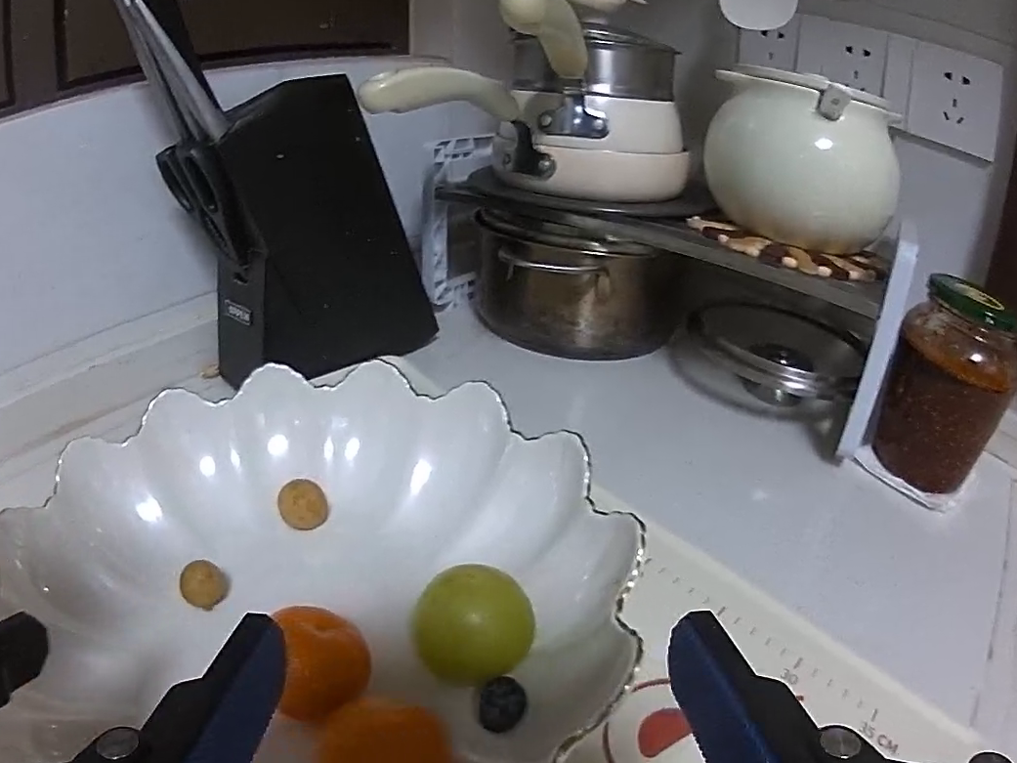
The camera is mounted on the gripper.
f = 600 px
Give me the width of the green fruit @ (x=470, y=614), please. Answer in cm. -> 4.7cm
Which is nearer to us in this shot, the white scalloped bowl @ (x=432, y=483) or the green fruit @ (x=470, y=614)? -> the green fruit
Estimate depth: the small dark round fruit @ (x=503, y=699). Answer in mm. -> 209mm
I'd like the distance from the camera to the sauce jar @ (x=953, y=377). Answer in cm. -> 30.3cm
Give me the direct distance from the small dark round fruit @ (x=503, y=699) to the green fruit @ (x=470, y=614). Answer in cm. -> 3.4cm
